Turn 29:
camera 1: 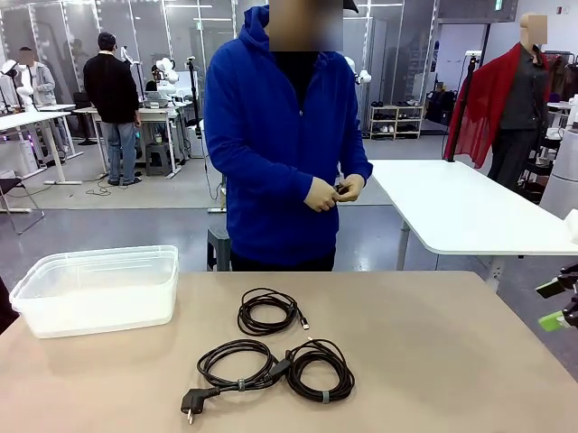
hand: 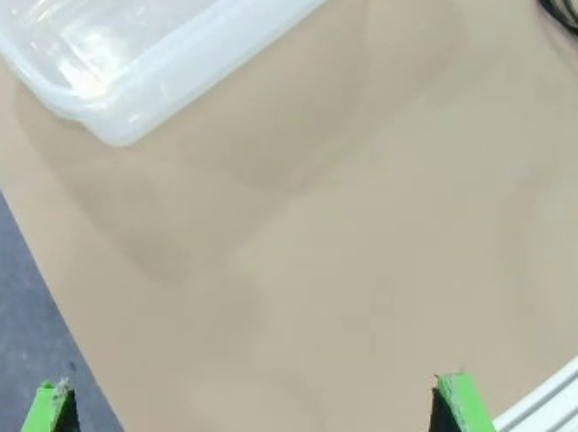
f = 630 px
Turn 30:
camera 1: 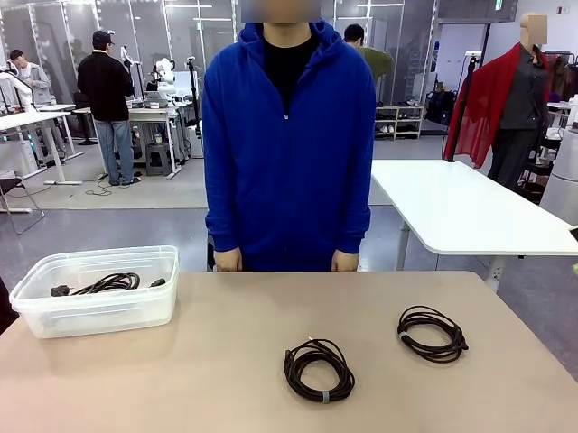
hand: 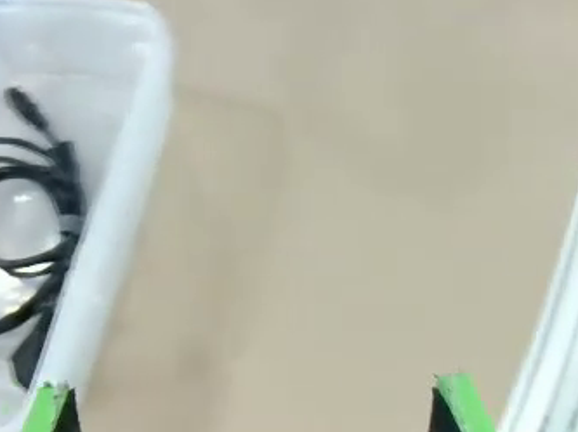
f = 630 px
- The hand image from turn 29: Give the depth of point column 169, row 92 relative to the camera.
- 16.5 inches
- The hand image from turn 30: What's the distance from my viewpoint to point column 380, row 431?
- 17.6 inches
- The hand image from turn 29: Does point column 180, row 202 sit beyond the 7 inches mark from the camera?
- yes
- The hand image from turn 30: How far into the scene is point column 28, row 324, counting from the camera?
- 18.7 inches
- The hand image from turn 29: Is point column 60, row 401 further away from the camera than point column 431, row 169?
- no
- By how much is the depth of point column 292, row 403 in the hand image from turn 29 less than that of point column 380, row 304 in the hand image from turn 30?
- 2.6 inches
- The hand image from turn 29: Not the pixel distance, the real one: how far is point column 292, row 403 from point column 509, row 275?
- 7.2 inches
